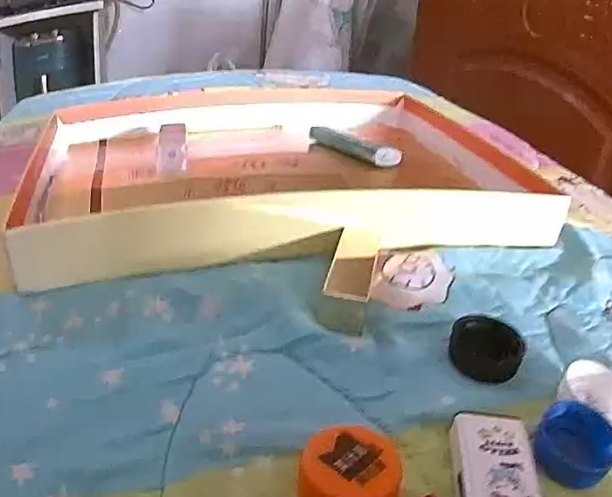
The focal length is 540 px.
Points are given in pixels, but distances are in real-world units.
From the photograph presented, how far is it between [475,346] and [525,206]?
0.121 meters

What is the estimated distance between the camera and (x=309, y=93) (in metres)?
0.455

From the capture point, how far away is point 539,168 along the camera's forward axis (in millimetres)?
466

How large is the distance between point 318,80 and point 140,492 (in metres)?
0.627

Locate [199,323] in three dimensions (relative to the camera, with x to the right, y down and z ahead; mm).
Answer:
(-42, 29, 209)

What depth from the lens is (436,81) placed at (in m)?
1.134

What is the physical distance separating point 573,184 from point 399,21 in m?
1.410

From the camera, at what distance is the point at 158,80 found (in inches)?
26.16

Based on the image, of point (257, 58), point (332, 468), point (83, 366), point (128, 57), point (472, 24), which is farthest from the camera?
point (257, 58)

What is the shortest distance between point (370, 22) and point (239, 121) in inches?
59.15

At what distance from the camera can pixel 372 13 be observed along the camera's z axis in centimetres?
173.8

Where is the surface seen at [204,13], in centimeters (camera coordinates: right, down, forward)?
(-39.2, -98.1, 202.1)

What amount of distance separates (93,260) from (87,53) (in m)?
1.699

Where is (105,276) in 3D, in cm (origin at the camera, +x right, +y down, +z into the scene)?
(-9.0, 0.9, 23.3)

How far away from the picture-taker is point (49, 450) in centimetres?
14.6

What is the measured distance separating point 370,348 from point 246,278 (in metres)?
0.067

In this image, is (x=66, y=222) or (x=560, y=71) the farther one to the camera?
(x=560, y=71)

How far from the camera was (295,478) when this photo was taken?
0.146 m

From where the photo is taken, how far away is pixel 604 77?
2.276 feet

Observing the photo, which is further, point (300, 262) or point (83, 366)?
point (300, 262)

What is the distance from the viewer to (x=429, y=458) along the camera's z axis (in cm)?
15.8

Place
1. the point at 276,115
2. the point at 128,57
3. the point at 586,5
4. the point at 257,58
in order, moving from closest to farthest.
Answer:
the point at 276,115 < the point at 586,5 < the point at 128,57 < the point at 257,58

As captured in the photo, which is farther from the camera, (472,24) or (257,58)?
(257,58)
